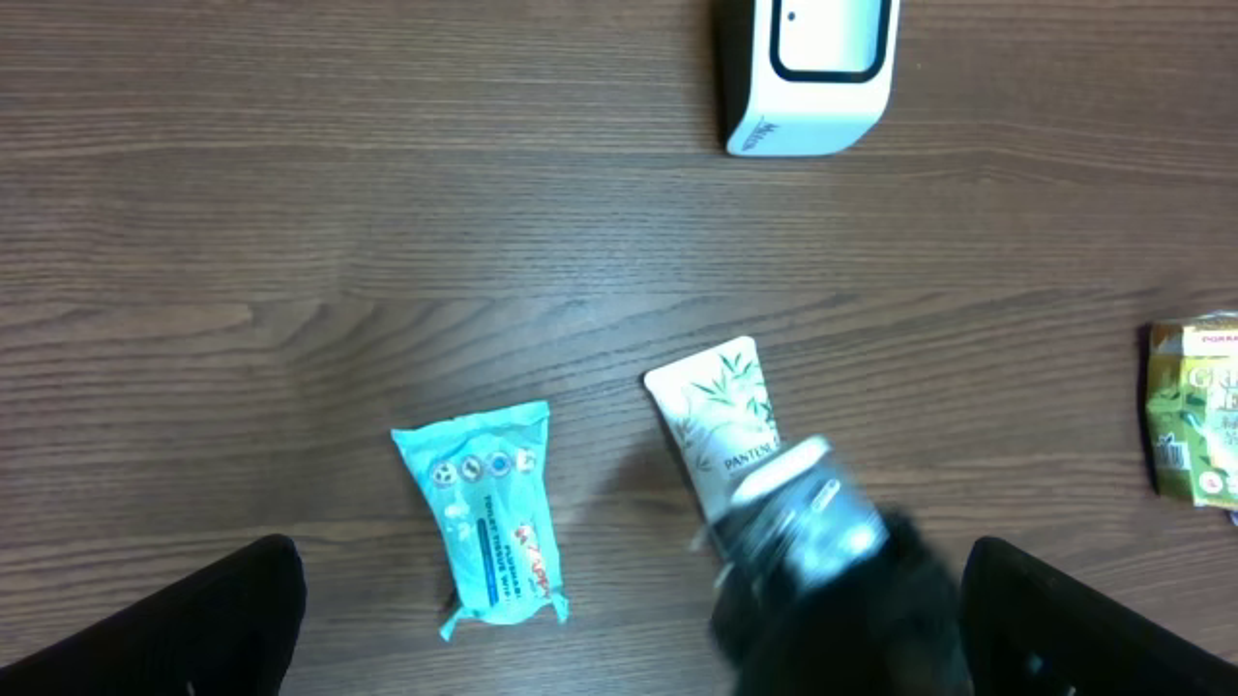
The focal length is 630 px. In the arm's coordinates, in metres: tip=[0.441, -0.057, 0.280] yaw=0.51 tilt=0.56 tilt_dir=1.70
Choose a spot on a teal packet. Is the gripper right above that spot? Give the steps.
Teal packet: pixel (474, 455)
Going straight down, the gripper lands at: (512, 436)
Gap right in the image ≈ -0.021 m
Gap up in the image ≈ -0.010 m
Image right, in the arm's axes = (cos(yaw), sin(yaw)) = (cos(0.51), sin(0.51)) = (0.873, 0.488)
Image up, in the arm's axes = (-sin(yaw), cos(yaw)) = (-0.488, 0.873)
Move = gap right · image right + gap up · image up = -0.021 · (0.873, 0.488) + (-0.010) · (-0.488, 0.873) = (-0.013, -0.019) m
Goal = tip + move = (0.441, -0.057) + (-0.013, -0.019) = (0.428, -0.076) m
Distance to move = √((-0.013)² + (-0.019)²) = 0.023 m
Lined up (within 0.02 m)? 0.023 ≥ 0.02, so no
